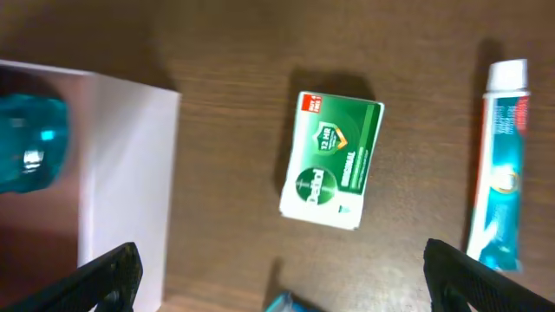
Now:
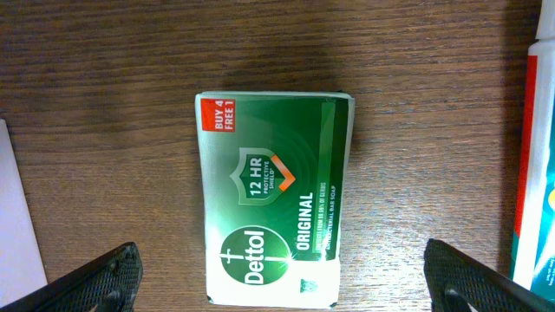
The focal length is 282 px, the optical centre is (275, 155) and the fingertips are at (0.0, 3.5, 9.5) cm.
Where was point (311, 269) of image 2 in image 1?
[347, 199]
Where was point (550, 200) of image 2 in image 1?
[495, 185]
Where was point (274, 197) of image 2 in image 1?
[333, 152]
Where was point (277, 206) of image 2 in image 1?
[334, 157]
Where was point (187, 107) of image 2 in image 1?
[283, 100]
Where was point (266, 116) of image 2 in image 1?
[337, 107]
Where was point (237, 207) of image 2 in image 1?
[312, 155]
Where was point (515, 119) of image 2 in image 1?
[477, 135]
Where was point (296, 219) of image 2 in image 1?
[343, 166]
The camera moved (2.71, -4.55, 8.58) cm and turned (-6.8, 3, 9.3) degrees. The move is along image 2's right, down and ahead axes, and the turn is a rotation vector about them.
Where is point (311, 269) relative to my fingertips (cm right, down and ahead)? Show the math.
Match in image 1: (347, 199)
Lens distortion: small
Without the rotation = (347, 199) rotated by (6.8, -3, -9.3) degrees = (334, 154)
Parallax in y = 154 - 269 = -115 px
Pixels from centre = 154 - 155 = -1 px
Depth = (focal length * move down - pixels from centre * move ahead) / parallax = (282 * (-4.55) - (-1) * 8.58) / (-115) = (-1283.1 - (-8.58)) / (-115) = -1274.52 / (-115) = 11.1 cm
Right of the camera = (x - centre x) * depth / focal length = (311 - 275) * 11.1 / 282 = 1.4 cm
Down from the camera = (y - centre y) * depth / focal length = (269 - 155) * 11.1 / 282 = 4.5 cm
From the fingertips = (right, down, depth) - fingertips = (1.4, 4.5, 11.1) - (0.0, 3.5, 9.5) = (1.4, 1.0, 1.6) cm
Between the fingers? maybe
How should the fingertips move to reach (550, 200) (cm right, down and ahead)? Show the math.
Match in image 1: (495, 185)
Lens distortion: small
Without the rotation = (495, 185) rotated by (6.8, -3, -9.3) degrees = (472, 118)
Parallax in y = 118 - 200 = -82 px
Pixels from centre = 118 - 155 = -37 px
Depth = (focal length * move down - pixels from centre * move ahead) / parallax = (282 * (-4.55) - (-37) * 8.58) / (-82) = (-1283.1 - (-317.46)) / (-82) = -965.64 / (-82) = 11.8 cm
Right of the camera = (x - centre x) * depth / focal length = (550 - 275) * 11.8 / 282 = 11.5 cm
Down from the camera = (y - centre y) * depth / focal length = (200 - 155) * 11.8 / 282 = 1.9 cm
From the fingertips = (right, down, depth) - fingertips = (11.5, 1.9, 11.8) - (0.0, 3.5, 9.5) = (11.5, -1.6, 2.3) cm
Between the fingers? no
